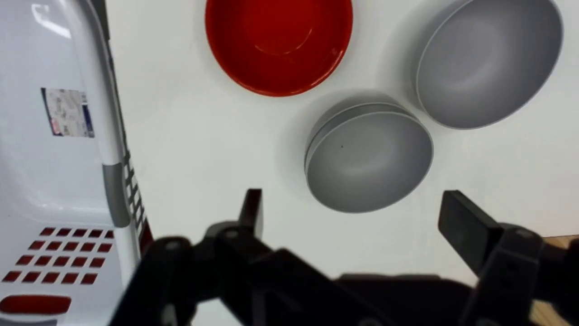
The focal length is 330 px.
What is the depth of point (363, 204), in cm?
50.0
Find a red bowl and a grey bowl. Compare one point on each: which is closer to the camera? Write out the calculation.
Red bowl: pixel (278, 39), depth ≈ 42.6 cm
Grey bowl: pixel (371, 151), depth ≈ 51.0 cm
Depths: 42.6 < 51.0
Closer to the camera: red bowl
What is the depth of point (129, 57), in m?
0.430
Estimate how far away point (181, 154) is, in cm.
51.0
